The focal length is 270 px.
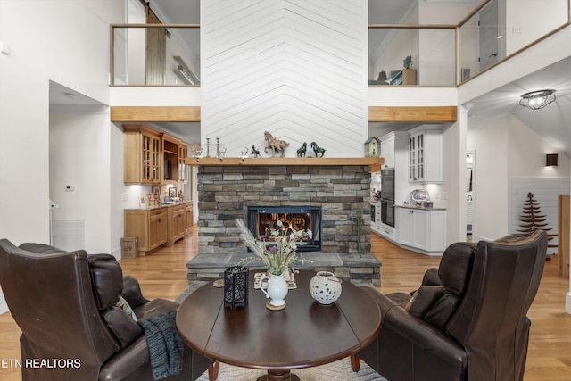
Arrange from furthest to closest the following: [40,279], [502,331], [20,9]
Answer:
[20,9] → [502,331] → [40,279]

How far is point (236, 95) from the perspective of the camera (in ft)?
13.4

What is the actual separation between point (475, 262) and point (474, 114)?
481cm

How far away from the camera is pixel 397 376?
5.25 ft

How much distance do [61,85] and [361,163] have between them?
4222 millimetres

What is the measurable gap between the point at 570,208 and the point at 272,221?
383 centimetres

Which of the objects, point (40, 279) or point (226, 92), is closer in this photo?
point (40, 279)

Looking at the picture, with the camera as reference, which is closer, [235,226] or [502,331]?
[502,331]

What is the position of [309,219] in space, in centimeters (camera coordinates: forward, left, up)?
(423, -36, -45)

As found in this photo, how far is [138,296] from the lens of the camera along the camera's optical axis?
6.50 feet

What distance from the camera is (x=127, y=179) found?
4992 mm

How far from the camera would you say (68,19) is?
3.80 metres

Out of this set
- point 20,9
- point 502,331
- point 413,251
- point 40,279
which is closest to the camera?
point 40,279

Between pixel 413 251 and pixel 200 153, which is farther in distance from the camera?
pixel 413 251

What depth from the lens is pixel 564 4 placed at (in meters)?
2.83

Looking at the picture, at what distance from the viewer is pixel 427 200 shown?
5.37 meters

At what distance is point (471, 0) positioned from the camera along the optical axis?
209 inches

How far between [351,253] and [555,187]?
4505 mm

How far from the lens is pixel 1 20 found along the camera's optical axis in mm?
2916

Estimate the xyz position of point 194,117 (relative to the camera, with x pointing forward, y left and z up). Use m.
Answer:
(4.59, 1.51, 1.22)

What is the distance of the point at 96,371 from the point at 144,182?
4.47 m

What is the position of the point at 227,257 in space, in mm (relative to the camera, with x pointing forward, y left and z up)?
(3928, 835, -956)

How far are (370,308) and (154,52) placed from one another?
227 inches
